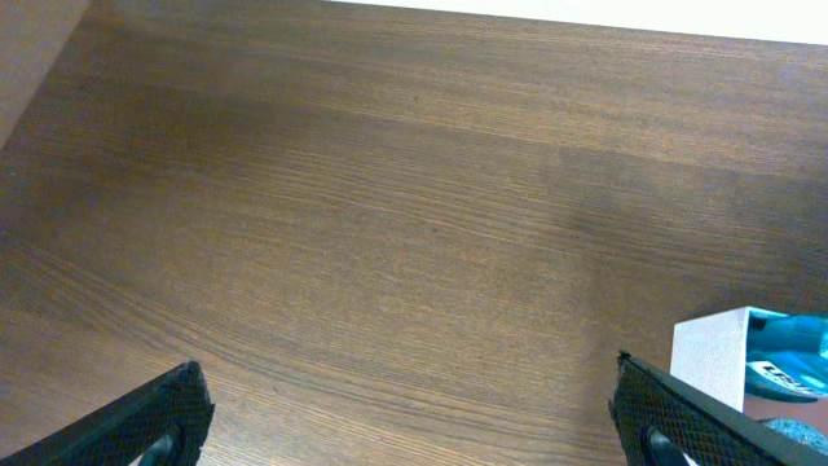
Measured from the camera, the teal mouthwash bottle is 22 cm away.
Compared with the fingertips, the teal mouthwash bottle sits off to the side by 20 cm right.
